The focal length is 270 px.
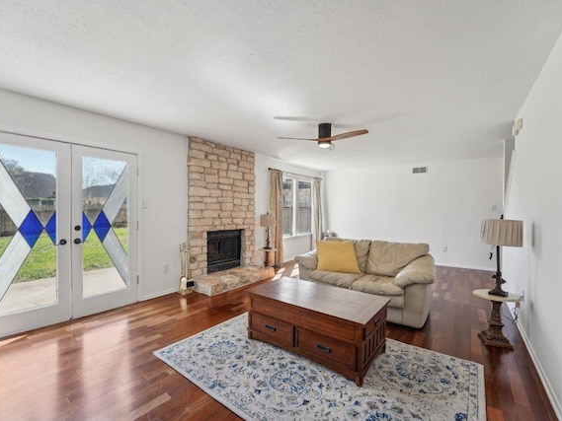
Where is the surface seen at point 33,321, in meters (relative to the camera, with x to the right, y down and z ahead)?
(-2.72, 1.22, 2.85)

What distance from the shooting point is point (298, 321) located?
2.35 m

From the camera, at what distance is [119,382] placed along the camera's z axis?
2.02 metres

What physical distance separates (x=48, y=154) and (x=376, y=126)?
4.11 meters

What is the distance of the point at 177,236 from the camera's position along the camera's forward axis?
4286 millimetres

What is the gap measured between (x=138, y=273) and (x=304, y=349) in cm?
268

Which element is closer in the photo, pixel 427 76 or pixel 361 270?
pixel 427 76

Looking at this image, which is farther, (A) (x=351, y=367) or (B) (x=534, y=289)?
(B) (x=534, y=289)

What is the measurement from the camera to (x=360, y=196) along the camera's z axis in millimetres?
7566

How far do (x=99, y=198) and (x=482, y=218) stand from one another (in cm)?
722

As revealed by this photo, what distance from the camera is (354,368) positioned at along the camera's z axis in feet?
6.72

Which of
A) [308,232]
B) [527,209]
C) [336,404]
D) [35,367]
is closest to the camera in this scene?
[336,404]

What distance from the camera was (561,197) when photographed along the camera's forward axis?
1.82 m

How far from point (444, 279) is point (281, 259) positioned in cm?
332

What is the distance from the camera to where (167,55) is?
6.68 ft

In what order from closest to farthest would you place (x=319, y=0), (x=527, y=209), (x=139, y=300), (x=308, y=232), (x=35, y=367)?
(x=319, y=0) < (x=35, y=367) < (x=527, y=209) < (x=139, y=300) < (x=308, y=232)

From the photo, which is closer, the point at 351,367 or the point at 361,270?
the point at 351,367

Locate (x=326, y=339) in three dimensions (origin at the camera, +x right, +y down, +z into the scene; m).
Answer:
(0.37, 1.06, 2.20)

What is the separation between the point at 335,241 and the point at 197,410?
2911mm

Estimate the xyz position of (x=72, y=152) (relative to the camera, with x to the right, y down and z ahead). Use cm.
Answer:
(-249, -70, 313)

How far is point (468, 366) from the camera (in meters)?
2.31

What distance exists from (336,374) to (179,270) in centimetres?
304

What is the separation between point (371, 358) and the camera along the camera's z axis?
2.24 meters
